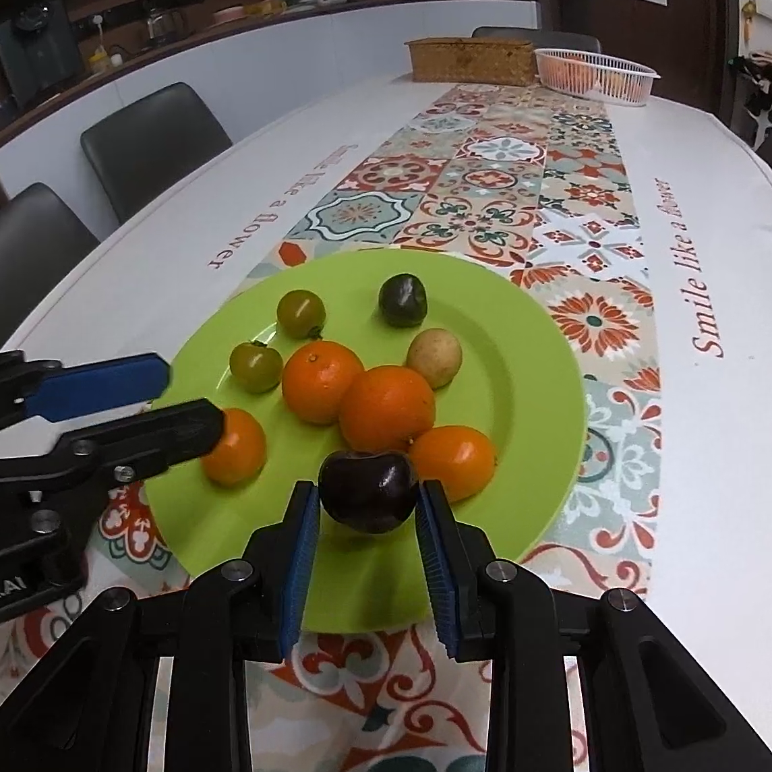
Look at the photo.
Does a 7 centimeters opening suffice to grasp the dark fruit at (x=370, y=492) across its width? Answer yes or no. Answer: Yes
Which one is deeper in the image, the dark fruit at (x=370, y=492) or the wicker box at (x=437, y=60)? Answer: Looks like the wicker box.
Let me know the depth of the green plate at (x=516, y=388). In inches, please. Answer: About 7.3 inches.
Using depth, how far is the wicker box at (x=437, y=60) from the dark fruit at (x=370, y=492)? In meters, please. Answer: About 0.893 meters, straight-line.
